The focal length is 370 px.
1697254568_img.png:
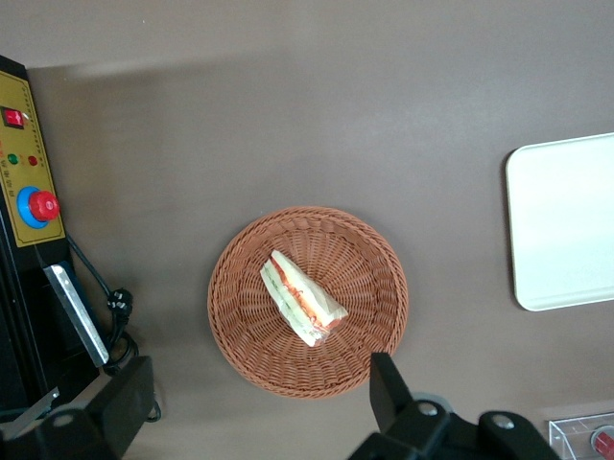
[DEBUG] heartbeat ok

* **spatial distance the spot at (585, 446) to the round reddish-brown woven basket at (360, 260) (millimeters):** 513
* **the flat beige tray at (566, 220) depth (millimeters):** 585
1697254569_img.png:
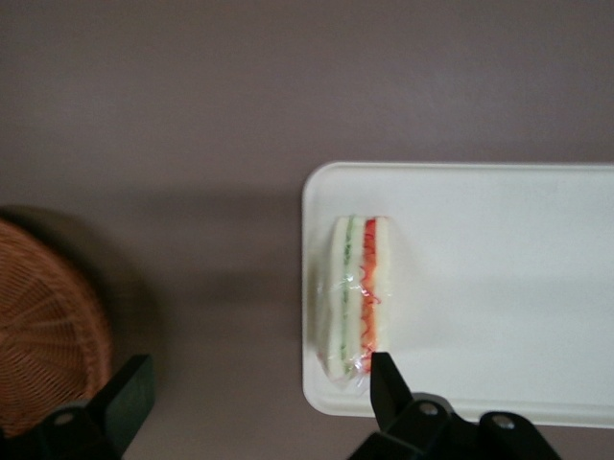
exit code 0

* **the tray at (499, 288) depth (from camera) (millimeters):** 361
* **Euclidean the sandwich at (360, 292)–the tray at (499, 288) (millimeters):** 153
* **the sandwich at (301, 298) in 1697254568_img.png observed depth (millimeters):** 496
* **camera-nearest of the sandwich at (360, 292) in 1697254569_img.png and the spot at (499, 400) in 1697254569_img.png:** sandwich at (360, 292) in 1697254569_img.png
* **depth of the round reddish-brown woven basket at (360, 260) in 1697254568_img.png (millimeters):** 577
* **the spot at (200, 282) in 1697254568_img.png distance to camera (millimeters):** 593
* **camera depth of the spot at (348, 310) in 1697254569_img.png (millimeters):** 301
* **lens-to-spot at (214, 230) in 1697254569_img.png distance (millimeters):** 372
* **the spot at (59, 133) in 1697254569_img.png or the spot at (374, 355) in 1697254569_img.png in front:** spot at (374, 355) in 1697254569_img.png
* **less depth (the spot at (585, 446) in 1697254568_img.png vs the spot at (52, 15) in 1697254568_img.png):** spot at (52, 15) in 1697254568_img.png
